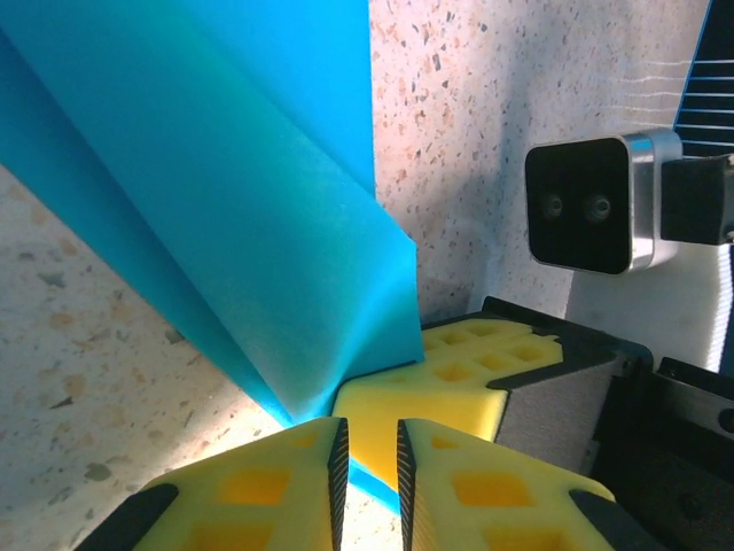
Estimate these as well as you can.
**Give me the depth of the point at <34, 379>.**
~6.7 centimetres

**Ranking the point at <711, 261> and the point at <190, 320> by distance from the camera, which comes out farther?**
The point at <711, 261>

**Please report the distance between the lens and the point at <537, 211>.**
~15.5 centimetres

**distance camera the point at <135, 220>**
~7.2 centimetres

